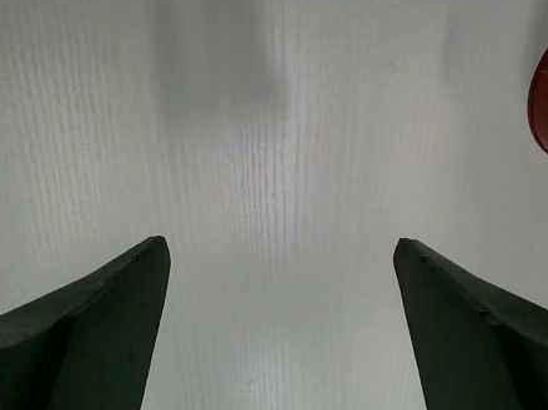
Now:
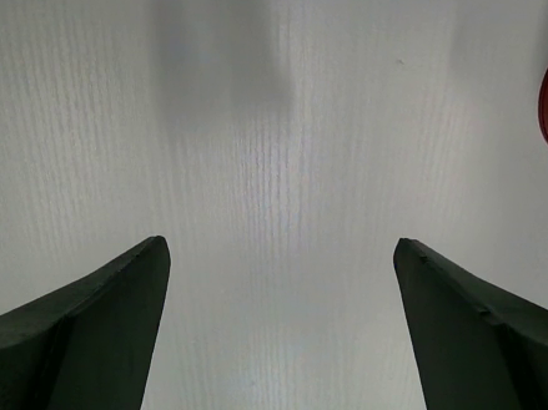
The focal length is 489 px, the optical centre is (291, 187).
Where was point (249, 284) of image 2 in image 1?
[246, 283]
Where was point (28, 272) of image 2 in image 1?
[28, 271]
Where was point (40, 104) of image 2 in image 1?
[42, 105]
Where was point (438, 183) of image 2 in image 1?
[431, 183]
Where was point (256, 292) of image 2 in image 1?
[253, 291]
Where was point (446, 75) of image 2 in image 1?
[437, 76]
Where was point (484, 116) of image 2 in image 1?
[476, 117]
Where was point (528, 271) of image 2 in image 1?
[521, 269]
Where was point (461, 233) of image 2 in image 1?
[454, 232]
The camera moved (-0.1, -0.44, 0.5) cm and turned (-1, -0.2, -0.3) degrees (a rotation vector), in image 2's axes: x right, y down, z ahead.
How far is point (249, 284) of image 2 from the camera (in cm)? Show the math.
Match in image 1: (246, 283)
Lens distortion: small
Corrected for the turn = (246, 283) rotated by (1, 0.2, 0.3) degrees = (247, 274)
Disparity in y = 274 - 284 = -10 px
Pixels from centre = 274 - 187 = 87 px
Depth = (focal length × move down - pixels from centre × move ahead) / disparity = (489 × (-0.44) - 87 × 0.5) / (-10) = (-215.16 - 43.5) / (-10) = -258.66 / (-10) = 25.9 cm
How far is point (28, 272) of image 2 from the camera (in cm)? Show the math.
Match in image 1: (28, 271)
Lens distortion: small
Corrected for the turn = (28, 271) rotated by (1, 0.2, 0.3) degrees = (31, 261)
Disparity in y = 261 - 272 = -11 px
Pixels from centre = 261 - 187 = 74 px
Depth = (focal length × move down - pixels from centre × move ahead) / disparity = (489 × (-0.44) - 74 × 0.5) / (-11) = (-215.16 - 37) / (-11) = -252.16 / (-11) = 22.9 cm
